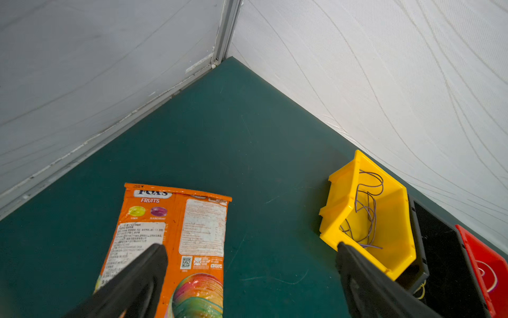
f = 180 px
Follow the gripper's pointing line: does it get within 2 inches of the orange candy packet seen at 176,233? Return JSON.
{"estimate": false}
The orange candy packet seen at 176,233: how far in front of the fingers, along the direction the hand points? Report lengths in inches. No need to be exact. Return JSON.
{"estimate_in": 3}
